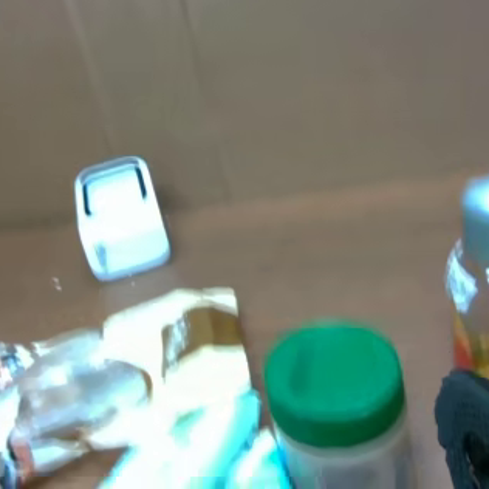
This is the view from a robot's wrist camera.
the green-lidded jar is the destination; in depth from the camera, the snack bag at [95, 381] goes closer
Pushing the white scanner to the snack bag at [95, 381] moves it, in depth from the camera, closer
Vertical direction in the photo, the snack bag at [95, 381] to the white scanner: up.
